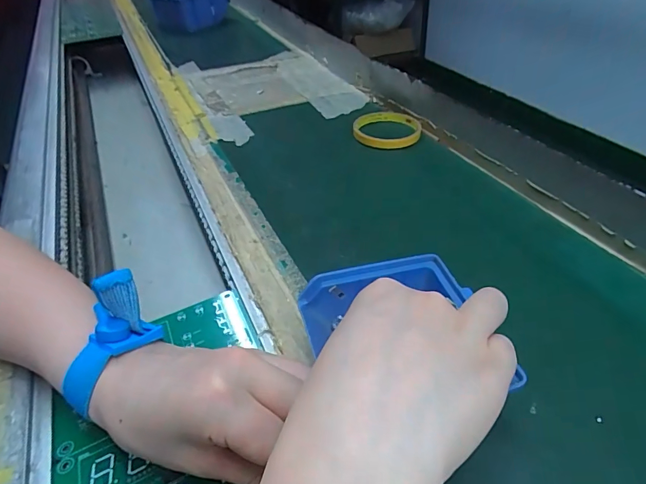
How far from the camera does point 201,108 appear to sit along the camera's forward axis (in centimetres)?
60.4

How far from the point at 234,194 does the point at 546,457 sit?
0.34 meters

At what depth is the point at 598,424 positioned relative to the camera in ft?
0.70

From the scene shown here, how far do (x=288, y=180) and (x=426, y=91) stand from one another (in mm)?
202

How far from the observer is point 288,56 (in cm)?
79.5

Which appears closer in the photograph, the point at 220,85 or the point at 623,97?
the point at 220,85

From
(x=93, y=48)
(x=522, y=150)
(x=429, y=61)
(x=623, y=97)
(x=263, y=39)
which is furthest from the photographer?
(x=429, y=61)

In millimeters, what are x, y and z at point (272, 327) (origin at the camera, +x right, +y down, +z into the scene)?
(-34, 59, 283)

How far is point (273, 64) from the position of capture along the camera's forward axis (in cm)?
75.2

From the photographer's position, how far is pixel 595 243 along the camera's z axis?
314 mm

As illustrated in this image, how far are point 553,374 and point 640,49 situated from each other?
5.339 feet

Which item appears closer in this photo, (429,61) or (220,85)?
(220,85)

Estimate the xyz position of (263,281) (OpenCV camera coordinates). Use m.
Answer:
(-0.045, 0.031, 0.319)

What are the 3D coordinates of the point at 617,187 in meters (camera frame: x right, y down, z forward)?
(0.225, -0.041, 0.285)

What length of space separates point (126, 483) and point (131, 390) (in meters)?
0.06

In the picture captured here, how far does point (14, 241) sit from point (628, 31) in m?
1.72

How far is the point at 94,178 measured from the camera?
0.66m

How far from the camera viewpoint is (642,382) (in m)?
0.22

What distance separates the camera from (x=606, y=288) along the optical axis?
282mm

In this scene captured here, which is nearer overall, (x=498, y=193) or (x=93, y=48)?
(x=498, y=193)

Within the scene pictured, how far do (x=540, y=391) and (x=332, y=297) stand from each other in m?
0.14

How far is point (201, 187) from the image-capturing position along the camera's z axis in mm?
438

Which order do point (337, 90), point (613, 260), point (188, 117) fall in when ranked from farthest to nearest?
point (337, 90) > point (188, 117) > point (613, 260)
